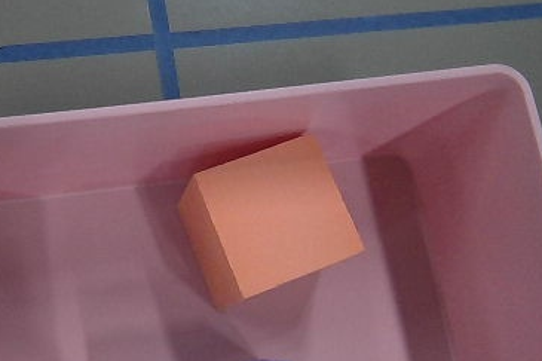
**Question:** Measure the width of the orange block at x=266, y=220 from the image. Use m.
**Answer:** I'd put it at 0.079 meters.

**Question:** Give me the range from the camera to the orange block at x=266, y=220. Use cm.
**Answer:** Maybe 31.7 centimeters.

